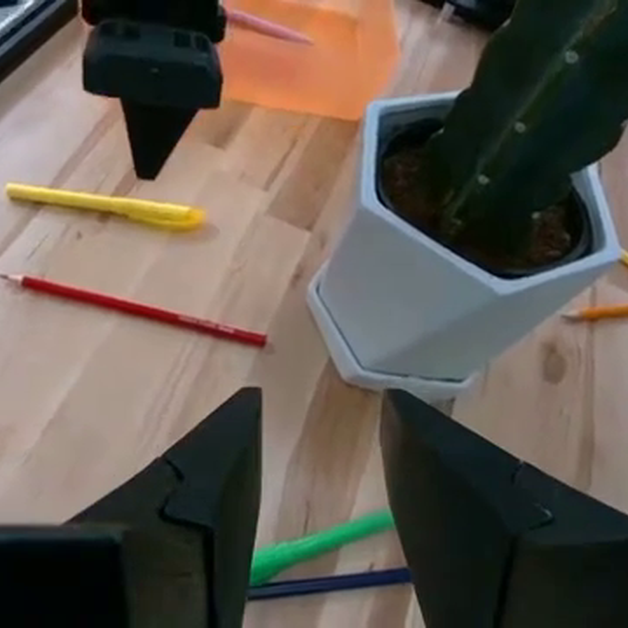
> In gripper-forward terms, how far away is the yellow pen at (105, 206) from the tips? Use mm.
About 302 millimetres
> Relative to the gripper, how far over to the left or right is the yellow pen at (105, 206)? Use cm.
13.4 centimetres to the left
